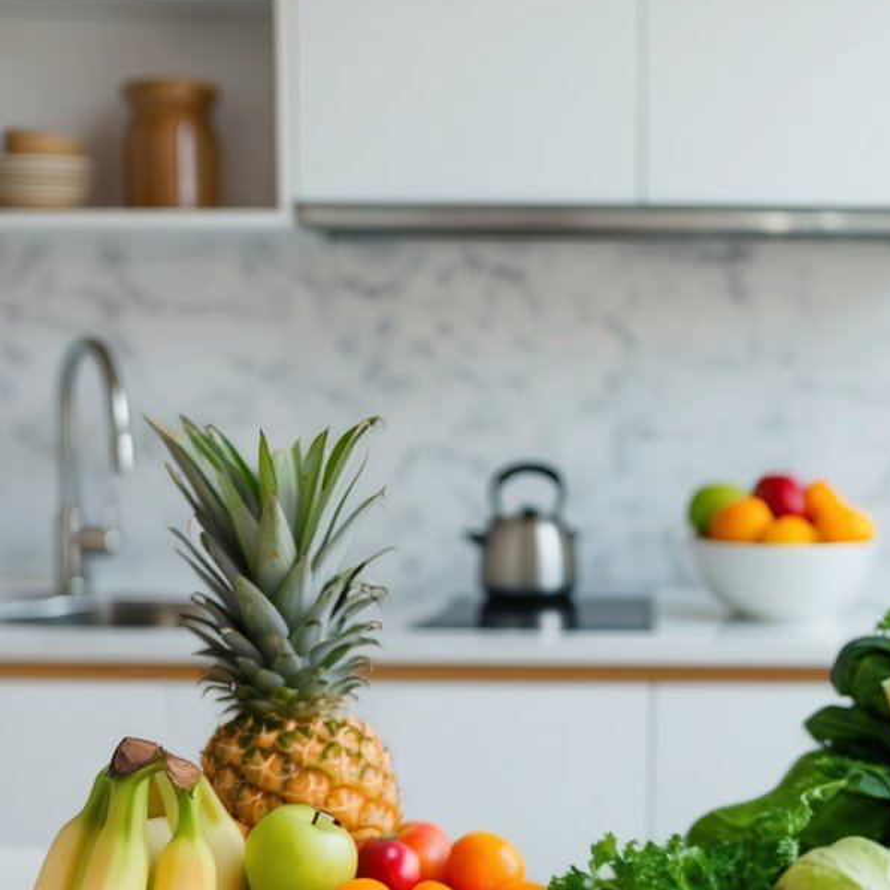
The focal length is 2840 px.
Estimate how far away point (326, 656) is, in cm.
179.7
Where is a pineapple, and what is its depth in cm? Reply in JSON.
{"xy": [285, 626], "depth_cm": 177.9}
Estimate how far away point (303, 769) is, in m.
1.770
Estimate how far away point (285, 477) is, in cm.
176.6
